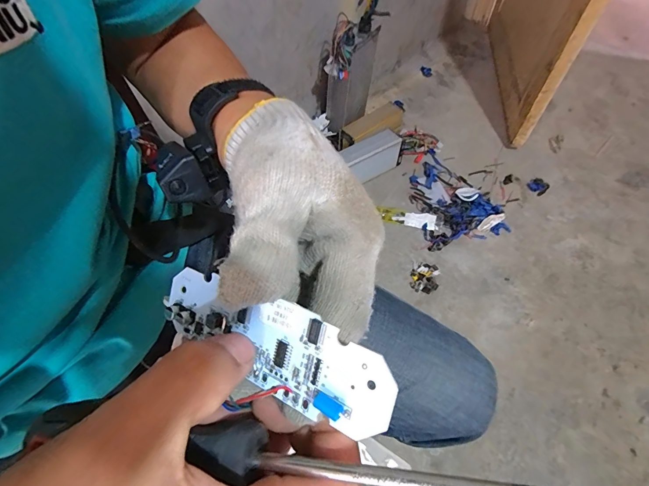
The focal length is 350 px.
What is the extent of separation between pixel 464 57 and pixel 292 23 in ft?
2.894

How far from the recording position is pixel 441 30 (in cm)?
152.9

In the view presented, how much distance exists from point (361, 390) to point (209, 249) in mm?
286

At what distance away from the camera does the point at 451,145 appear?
1.161 meters

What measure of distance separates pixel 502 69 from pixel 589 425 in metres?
1.204

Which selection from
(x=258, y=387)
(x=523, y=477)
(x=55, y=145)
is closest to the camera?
(x=258, y=387)

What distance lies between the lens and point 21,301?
0.229 meters

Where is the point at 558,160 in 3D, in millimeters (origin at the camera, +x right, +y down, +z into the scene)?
(770, -272, 1158)

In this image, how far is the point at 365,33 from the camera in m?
0.936

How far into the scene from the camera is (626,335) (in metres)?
0.814

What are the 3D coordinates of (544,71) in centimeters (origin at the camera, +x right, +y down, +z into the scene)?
(62.7, -49.1, 100.4)

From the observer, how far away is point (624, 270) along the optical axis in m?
0.933

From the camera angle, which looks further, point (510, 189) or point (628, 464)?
point (510, 189)

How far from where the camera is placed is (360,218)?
0.160 metres

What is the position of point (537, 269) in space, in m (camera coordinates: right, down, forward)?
(0.564, 0.072, 0.933)

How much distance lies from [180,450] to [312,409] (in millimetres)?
45

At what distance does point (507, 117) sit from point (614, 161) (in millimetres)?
393

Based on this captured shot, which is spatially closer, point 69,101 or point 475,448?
point 69,101

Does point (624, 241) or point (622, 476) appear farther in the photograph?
point (624, 241)

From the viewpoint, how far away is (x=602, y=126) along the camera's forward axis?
4.181 feet

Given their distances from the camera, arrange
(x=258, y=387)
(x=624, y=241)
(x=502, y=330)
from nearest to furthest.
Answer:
(x=258, y=387) → (x=502, y=330) → (x=624, y=241)

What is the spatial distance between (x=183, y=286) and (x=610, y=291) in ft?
3.621

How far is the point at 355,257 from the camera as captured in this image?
15.3 cm
